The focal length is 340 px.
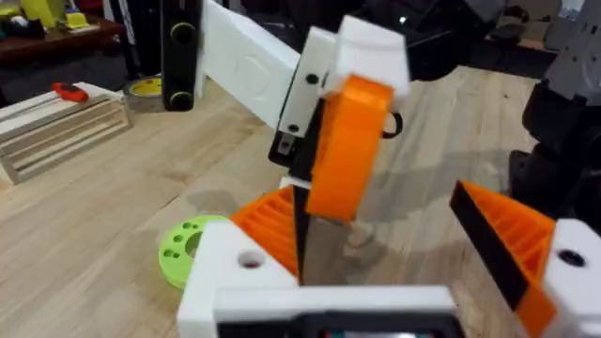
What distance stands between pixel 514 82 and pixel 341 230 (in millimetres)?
651

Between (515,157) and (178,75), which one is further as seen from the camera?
(515,157)

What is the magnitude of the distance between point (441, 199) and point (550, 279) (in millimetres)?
357

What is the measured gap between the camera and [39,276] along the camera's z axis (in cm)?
33.1

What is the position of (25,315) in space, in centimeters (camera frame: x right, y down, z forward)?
(-23.8, 12.5, 29.9)

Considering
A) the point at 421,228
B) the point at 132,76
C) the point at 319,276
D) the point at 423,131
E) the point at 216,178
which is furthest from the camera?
the point at 132,76

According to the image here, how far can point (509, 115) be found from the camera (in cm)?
64.6

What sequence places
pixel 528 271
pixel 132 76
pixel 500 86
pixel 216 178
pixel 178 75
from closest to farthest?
pixel 528 271 < pixel 178 75 < pixel 216 178 < pixel 500 86 < pixel 132 76

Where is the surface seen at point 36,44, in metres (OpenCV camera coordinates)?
(-0.907, -0.443, 1.184)

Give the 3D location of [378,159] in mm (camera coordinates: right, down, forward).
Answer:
(122, -20, 514)

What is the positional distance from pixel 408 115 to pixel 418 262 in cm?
34.4

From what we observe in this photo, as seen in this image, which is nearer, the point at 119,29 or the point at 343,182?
the point at 343,182

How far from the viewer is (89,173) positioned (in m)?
0.46

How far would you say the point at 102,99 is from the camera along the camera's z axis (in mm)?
528

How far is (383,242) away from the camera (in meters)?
0.38

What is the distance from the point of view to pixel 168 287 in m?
0.33

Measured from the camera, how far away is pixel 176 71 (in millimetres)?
284

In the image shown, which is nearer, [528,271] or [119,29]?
[528,271]

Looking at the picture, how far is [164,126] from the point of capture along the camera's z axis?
56.7 centimetres

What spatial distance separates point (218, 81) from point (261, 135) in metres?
0.28

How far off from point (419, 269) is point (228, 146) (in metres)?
0.32

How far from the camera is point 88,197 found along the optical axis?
0.42 m

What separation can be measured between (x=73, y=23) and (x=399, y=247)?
60.00 inches
